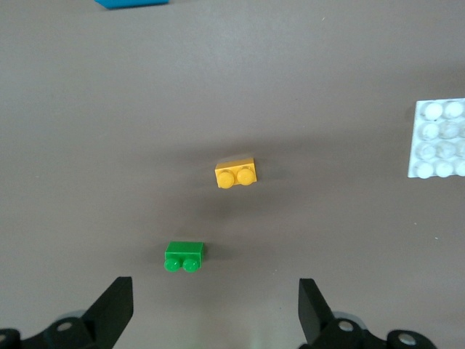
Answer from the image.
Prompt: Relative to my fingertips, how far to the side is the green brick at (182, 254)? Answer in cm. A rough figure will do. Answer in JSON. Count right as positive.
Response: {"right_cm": -8}

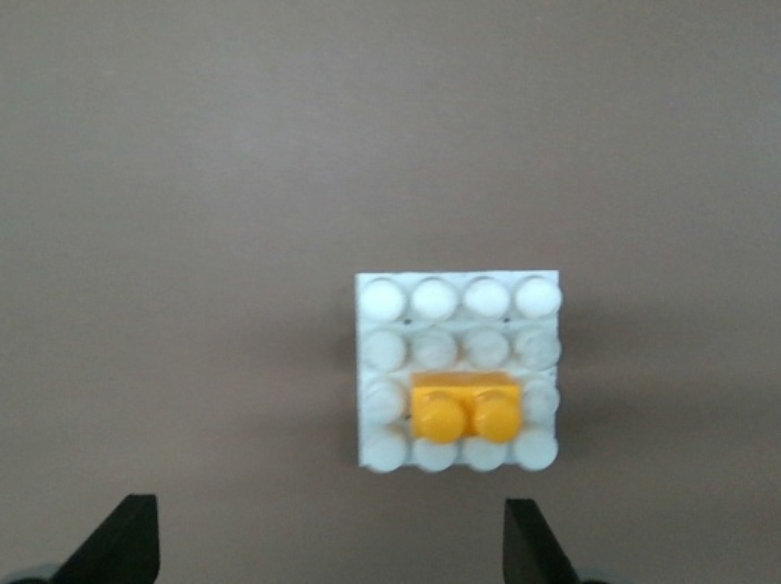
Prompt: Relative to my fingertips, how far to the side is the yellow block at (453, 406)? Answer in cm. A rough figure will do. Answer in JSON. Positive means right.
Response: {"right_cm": 6}

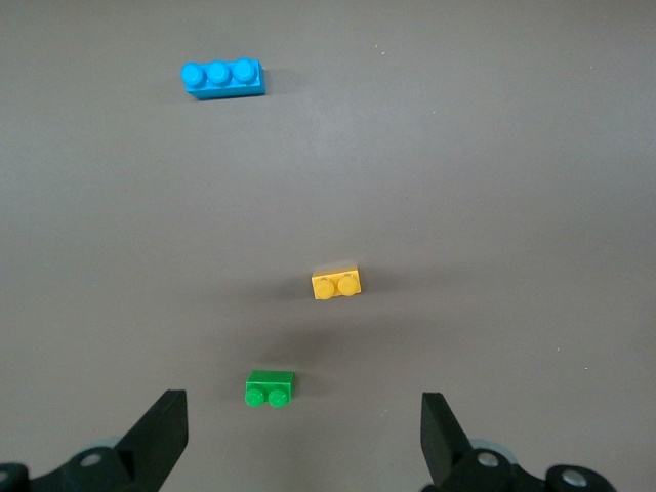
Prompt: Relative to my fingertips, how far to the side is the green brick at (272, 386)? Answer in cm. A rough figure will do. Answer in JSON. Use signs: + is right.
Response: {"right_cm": -7}

